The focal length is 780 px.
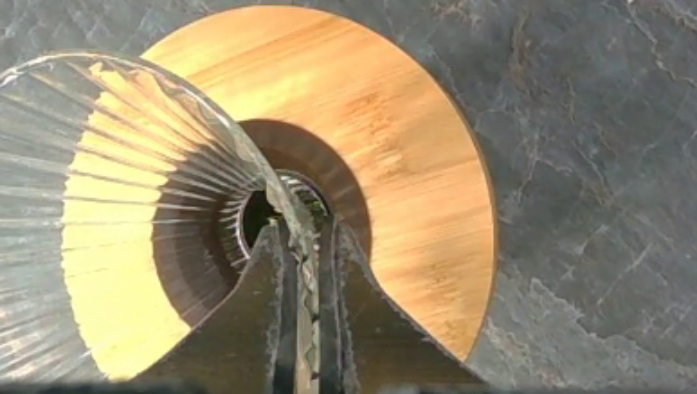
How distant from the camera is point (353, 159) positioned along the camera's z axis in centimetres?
19.2

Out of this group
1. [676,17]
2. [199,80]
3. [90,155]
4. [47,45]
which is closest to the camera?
[90,155]

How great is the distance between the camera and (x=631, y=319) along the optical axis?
264mm

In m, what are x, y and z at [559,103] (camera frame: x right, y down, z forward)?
(0.072, -0.033, 0.270)

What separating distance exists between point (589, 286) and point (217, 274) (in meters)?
0.131

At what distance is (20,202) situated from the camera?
7.16 inches

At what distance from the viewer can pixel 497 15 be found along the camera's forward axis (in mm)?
275

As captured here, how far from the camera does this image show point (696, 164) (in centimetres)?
25.8

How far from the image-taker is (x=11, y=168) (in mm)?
175

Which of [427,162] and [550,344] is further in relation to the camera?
[550,344]

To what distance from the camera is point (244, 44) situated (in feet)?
0.654

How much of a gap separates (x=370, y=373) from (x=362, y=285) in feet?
0.101

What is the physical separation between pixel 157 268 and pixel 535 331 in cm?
13.8

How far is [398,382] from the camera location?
78mm

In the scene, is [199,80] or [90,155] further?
[199,80]

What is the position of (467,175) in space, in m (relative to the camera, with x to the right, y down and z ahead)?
(0.028, -0.005, 0.186)

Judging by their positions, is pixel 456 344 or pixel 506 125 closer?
pixel 456 344

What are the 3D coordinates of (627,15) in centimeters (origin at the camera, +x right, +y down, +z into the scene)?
(9.4, -6.2, 26.3)

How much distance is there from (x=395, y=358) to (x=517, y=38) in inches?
8.25

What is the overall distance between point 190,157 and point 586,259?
0.146m

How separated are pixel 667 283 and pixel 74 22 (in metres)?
0.255

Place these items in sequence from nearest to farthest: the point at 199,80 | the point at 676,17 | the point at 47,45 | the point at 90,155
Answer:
1. the point at 90,155
2. the point at 199,80
3. the point at 676,17
4. the point at 47,45

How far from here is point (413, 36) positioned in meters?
0.284
